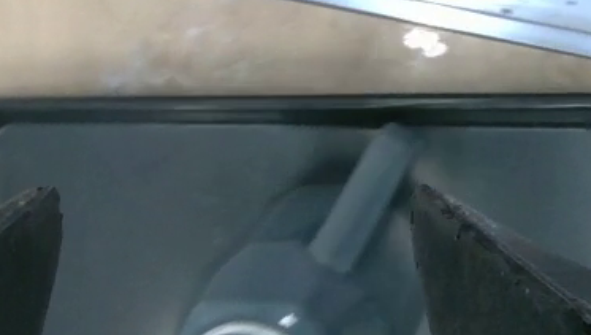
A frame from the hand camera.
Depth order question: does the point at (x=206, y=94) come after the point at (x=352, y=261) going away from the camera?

yes

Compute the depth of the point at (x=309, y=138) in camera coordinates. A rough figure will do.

approximately 31 centimeters

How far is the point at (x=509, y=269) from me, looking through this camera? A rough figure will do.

approximately 10 centimeters

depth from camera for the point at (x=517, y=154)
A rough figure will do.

approximately 28 centimeters

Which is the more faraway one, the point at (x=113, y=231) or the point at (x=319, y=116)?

the point at (x=113, y=231)

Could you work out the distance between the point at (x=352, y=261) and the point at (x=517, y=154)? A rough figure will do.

approximately 9 centimeters

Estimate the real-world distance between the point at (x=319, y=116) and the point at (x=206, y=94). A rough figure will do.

approximately 5 centimeters

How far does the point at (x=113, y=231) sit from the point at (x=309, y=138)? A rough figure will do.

approximately 11 centimeters

